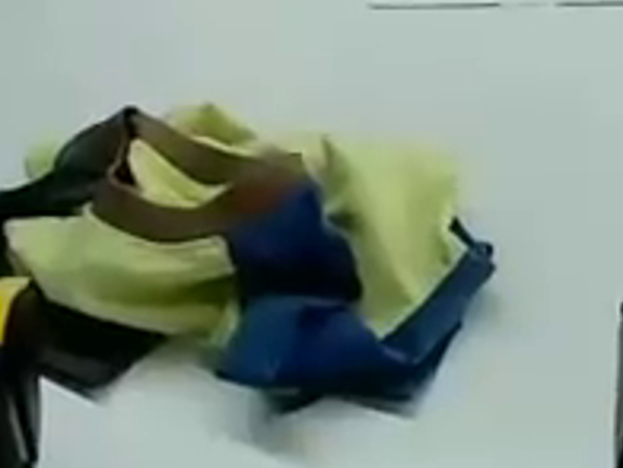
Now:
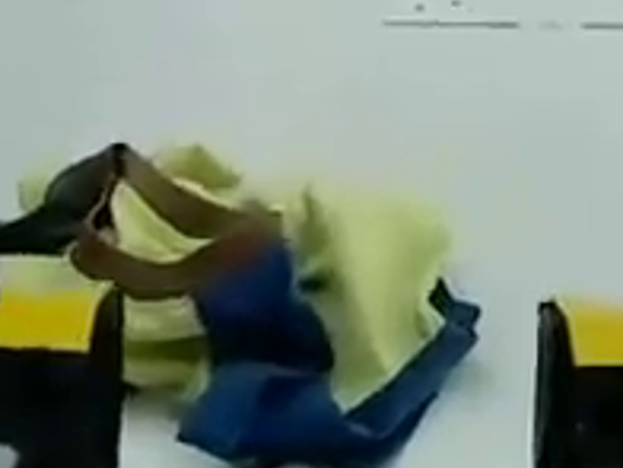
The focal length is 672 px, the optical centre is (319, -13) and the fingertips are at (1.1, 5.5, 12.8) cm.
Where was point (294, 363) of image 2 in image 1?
[326, 294]
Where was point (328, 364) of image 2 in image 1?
[357, 295]
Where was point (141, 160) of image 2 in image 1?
[154, 121]
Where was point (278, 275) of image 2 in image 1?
[305, 211]
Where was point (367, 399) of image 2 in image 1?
[399, 326]
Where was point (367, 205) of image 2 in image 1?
[380, 150]
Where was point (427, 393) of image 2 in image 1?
[452, 322]
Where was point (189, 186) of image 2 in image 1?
[205, 140]
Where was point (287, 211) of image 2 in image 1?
[307, 155]
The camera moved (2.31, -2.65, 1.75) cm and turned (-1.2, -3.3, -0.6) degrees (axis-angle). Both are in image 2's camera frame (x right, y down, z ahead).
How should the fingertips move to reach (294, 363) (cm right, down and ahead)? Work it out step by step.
Same point in image 1: (326, 294)
Lens distortion: too large to triangulate
Estimated depth ≈ 21.9 cm
Right of the camera ≈ -0.9 cm
Down from the camera ≈ 13.8 cm
From the fingertips = (right, down, depth) - fingertips = (-0.9, 13.8, 21.9) - (1.1, 5.5, 12.8) = (-2.0, 8.3, 9.1) cm
Would the fingertips close on that exact spot? no
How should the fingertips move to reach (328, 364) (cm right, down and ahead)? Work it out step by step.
Same point in image 1: (357, 295)
Lens distortion: too large to triangulate
Estimated depth ≈ 22.3 cm
Right of the camera ≈ 0.3 cm
Down from the camera ≈ 14.0 cm
From the fingertips = (right, down, depth) - fingertips = (0.3, 14.0, 22.3) - (1.1, 5.5, 12.8) = (-0.8, 8.5, 9.5) cm
Would the fingertips close on that exact spot? no
